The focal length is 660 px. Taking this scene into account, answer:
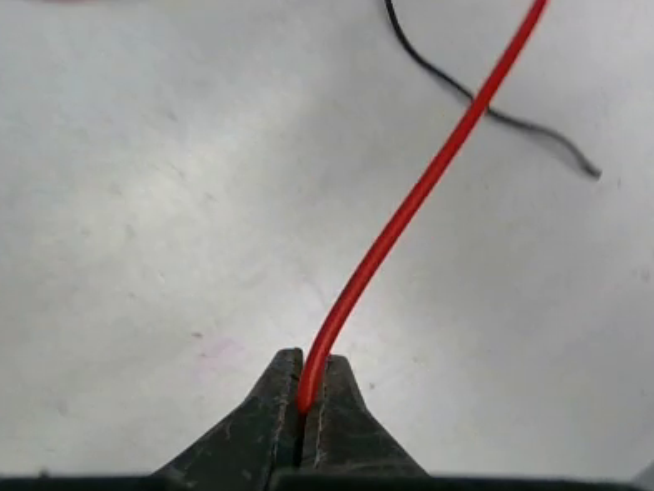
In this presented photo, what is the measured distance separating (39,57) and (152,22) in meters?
0.051

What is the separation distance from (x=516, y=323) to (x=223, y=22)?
21.2cm

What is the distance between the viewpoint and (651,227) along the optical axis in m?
0.375

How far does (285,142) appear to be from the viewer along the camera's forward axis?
317mm

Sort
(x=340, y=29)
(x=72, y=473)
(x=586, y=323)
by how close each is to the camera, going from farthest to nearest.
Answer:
(x=586, y=323)
(x=340, y=29)
(x=72, y=473)

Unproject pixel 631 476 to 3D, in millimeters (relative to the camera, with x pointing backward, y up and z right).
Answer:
(-366, -134, 177)

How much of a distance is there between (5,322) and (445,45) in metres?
0.248

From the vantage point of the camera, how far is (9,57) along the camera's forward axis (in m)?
0.285

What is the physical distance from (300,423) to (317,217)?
22.3 centimetres

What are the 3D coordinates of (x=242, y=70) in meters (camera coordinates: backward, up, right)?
(-0.313, 0.081, -0.040)

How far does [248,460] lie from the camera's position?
0.085 m

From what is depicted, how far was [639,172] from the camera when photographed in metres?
0.375

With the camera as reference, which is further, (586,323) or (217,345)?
(586,323)

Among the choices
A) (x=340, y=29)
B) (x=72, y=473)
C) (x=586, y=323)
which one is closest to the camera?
(x=72, y=473)

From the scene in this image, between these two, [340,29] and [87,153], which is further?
[340,29]

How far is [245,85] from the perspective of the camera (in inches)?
12.32

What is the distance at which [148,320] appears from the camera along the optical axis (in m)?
0.295

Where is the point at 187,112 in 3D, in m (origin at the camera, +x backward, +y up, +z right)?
(-0.305, 0.060, -0.064)

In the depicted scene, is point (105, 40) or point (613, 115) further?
point (613, 115)

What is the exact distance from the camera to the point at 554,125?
36.0cm

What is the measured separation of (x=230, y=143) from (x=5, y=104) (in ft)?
0.315

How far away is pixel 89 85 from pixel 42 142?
0.105ft

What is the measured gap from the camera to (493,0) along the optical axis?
1.155 ft
